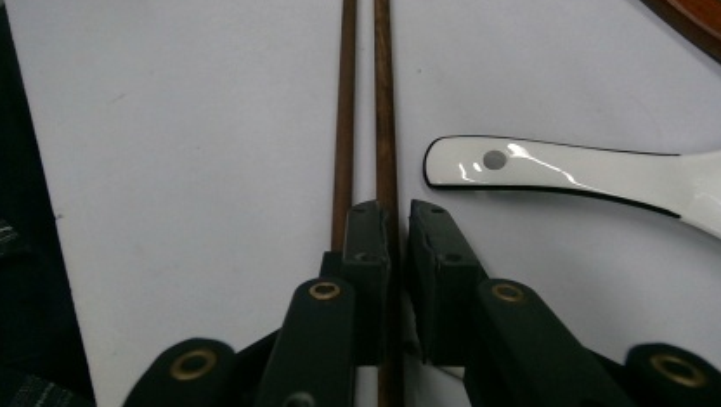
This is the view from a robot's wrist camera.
how much further is pixel (84, 26) than pixel (328, 189) from the cam
Give it in centimetres.
The additional distance from the camera to pixel (84, 26), beyond pixel (328, 189), is 2.8 cm.
how much further is pixel (104, 106) than pixel (578, 219) from the cam
Give it in centimetres.
The additional distance from the camera to pixel (104, 106), beyond pixel (578, 219), is 2.3 cm.
Tell me if pixel (73, 257) is nearer to the camera than 20 cm.
Yep
